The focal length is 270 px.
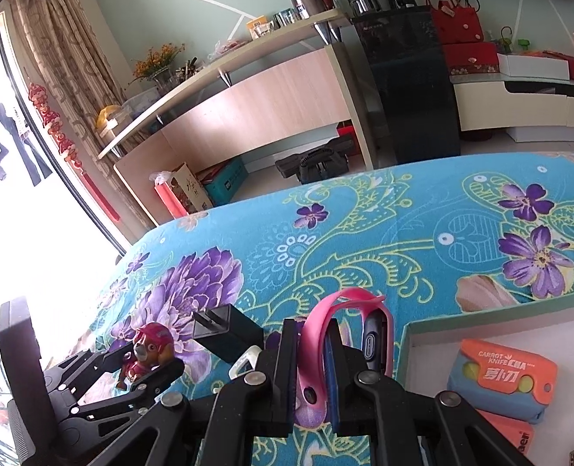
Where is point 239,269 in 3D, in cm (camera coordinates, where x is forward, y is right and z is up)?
(30.9, -5.6, -4.3)

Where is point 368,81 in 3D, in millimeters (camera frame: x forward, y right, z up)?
(1159, 396, 785)

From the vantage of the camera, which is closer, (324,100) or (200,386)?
(200,386)

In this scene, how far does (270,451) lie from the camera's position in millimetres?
139

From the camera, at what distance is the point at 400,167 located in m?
0.320

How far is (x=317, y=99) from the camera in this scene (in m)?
1.228

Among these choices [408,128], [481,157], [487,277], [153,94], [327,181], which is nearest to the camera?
[487,277]

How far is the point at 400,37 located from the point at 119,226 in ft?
5.574

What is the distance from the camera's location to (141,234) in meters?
1.492

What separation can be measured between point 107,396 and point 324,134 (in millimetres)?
1530

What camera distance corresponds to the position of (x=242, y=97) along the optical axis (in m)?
1.305

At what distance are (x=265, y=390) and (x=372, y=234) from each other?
0.690 ft

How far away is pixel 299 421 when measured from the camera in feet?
0.497

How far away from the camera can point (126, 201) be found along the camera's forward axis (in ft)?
4.537

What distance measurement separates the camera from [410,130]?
1033 millimetres

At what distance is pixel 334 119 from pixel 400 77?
1.464ft

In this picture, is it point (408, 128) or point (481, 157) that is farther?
point (408, 128)

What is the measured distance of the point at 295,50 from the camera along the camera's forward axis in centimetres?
124.6

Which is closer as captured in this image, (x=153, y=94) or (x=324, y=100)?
(x=324, y=100)

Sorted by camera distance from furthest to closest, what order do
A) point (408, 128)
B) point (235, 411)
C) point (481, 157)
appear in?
point (408, 128), point (481, 157), point (235, 411)

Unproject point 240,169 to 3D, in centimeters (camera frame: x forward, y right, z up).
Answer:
(176.6, -31.7, 43.6)

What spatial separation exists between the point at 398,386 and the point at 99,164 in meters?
1.677

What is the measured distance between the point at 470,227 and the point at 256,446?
257 mm
